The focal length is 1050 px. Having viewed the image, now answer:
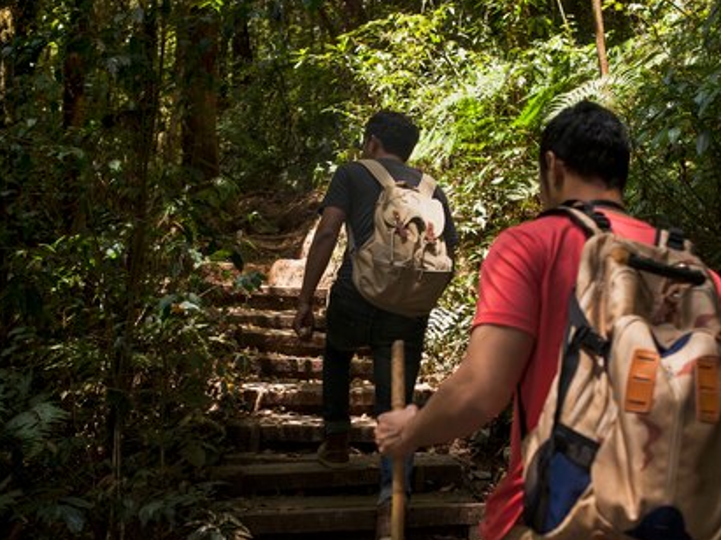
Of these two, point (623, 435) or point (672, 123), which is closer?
point (623, 435)

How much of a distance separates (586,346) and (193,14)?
415cm

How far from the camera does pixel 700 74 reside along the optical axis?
572 centimetres

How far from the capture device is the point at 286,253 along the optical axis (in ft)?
45.9

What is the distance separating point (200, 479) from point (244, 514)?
1.87 feet

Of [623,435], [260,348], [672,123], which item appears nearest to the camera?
[623,435]

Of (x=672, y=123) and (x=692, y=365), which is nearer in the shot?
(x=692, y=365)

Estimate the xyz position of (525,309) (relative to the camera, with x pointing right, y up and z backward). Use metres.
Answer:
(0.38, -0.09, -2.41)

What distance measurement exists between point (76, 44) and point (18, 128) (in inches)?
22.6

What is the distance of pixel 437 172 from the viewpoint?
1052 cm

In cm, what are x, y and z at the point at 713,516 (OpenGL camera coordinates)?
(73, -51, -213)

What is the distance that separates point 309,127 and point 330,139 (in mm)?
978

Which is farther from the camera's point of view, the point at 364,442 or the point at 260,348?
the point at 260,348

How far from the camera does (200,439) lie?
263 inches

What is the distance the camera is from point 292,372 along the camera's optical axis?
879 cm

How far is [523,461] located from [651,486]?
379 millimetres

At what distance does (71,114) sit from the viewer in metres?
6.91

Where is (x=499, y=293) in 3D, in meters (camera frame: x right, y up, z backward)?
(0.32, -0.06, -2.44)

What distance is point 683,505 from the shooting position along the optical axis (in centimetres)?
209

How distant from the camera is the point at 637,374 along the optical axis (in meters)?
2.08

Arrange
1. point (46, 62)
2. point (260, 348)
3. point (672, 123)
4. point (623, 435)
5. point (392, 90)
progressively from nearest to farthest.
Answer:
point (623, 435) < point (672, 123) < point (46, 62) < point (260, 348) < point (392, 90)

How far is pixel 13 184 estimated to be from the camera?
586cm

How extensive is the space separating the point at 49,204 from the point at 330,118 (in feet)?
31.3
